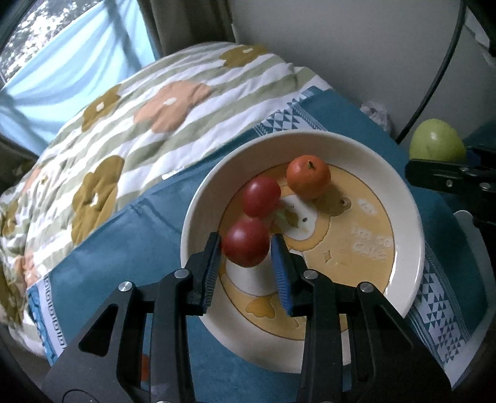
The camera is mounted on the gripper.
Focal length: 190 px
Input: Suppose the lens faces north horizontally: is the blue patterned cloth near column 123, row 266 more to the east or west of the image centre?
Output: west
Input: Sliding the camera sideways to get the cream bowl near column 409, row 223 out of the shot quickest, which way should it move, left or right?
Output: left
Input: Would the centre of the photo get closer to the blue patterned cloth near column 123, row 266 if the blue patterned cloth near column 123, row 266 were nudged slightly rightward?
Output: yes
